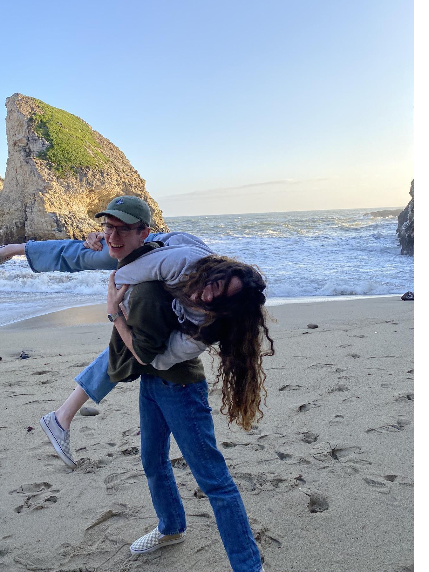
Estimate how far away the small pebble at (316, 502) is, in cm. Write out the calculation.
Edges: (307, 504), (328, 504)
Real span ~ 11.5 cm
Span in the image = 328 - 307 = 21 px
Focal length ~ 460 px
Depth = focal length * real span / span in the image = 460 * 11.5 / 21 = 251.9 cm
